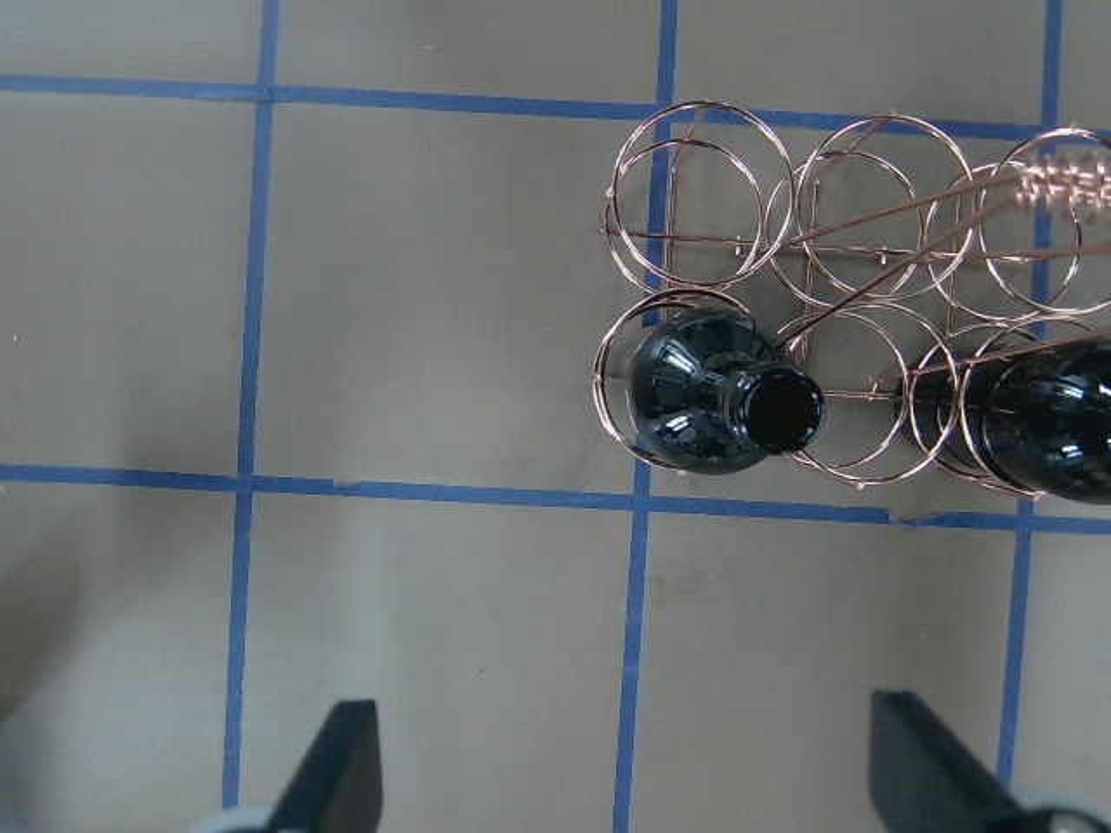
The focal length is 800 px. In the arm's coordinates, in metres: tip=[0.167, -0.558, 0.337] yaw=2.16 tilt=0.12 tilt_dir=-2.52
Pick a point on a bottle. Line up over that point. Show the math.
Bottle: pixel (723, 400)
Going straight down, the gripper lands at: (584, 526)
Error right in the picture ≈ 0.041 m
Error up in the picture ≈ 0.067 m
Picture right, in the arm's axes = (cos(yaw), sin(yaw)) = (cos(2.16), sin(2.16)) = (-0.556, 0.831)
Picture up, in the arm's axes = (-sin(yaw), cos(yaw)) = (-0.831, -0.556)
Move = error right × picture right + error up × picture up = 0.041 × (-0.556, 0.831) + 0.067 × (-0.831, -0.556) = (-0.078, -0.003) m
New position = tip + move = (0.167, -0.558) + (-0.078, -0.003) = (0.089, -0.561) m
Distance to move = √((-0.078)² + (-0.003)²) = 0.078 m
Already lined up (within 0.02 m)? 0.078 ≥ 0.02, so no
